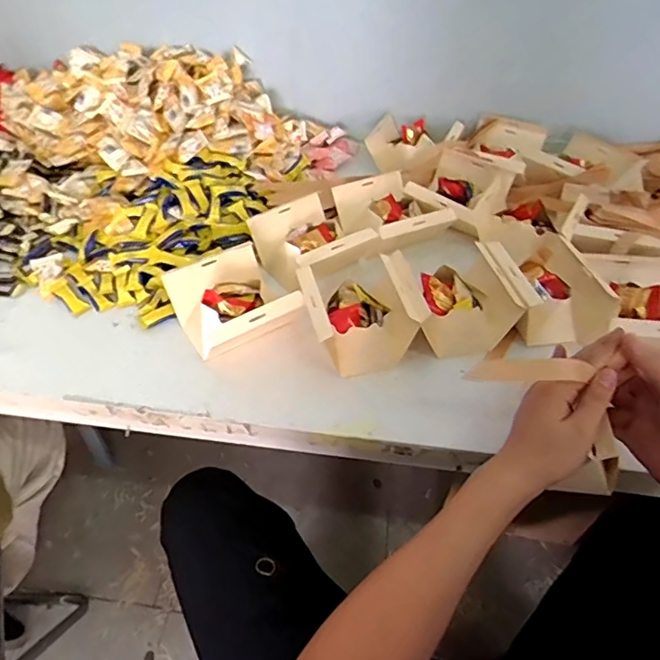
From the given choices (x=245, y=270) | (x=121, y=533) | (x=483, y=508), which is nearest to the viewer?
(x=483, y=508)

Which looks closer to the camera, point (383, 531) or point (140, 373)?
point (140, 373)

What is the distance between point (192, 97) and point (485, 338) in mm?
632

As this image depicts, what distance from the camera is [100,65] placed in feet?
3.091

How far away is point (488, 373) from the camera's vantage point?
0.468 metres

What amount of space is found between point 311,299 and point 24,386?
352 mm

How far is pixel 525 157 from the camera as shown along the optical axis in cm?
90.3

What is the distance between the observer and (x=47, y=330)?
0.669 m

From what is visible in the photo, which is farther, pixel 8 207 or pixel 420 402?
pixel 8 207

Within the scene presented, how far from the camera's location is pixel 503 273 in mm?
651

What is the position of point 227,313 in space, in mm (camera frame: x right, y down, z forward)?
(-127, -20, 635)

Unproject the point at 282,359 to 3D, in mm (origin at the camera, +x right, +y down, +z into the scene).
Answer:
(-58, 36, 630)

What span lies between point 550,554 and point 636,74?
98.9 cm

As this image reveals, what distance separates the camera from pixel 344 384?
0.601 m

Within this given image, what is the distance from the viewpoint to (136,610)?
3.555ft

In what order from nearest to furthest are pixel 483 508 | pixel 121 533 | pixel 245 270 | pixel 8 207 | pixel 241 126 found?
pixel 483 508 < pixel 245 270 < pixel 8 207 < pixel 241 126 < pixel 121 533

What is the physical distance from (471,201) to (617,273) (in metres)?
0.237

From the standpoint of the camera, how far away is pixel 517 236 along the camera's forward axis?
764 mm

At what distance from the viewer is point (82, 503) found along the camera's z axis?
1.240 m

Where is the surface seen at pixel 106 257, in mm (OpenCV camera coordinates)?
(-323, -104, 745)

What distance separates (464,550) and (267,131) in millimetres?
753

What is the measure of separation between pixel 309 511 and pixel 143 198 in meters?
0.833

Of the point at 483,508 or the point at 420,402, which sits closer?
the point at 483,508
